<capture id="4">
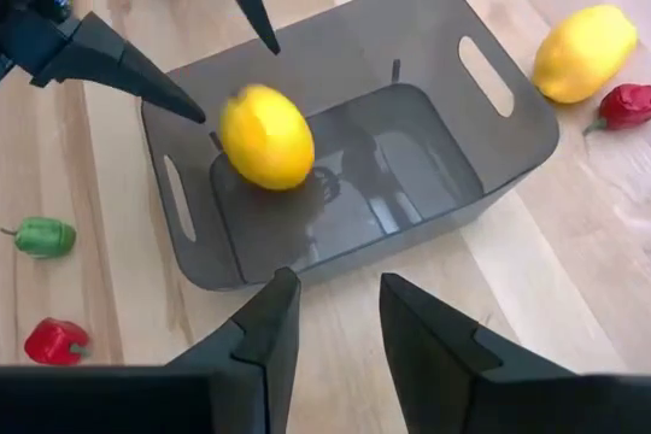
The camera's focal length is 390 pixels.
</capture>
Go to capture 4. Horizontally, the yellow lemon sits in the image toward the right.
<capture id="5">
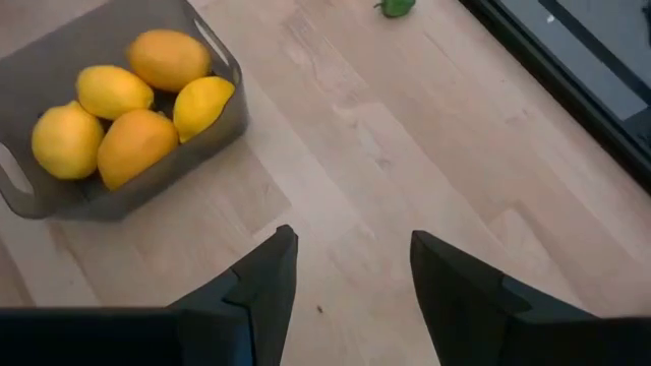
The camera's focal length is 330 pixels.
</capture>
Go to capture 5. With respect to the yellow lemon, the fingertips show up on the right side of the frame.
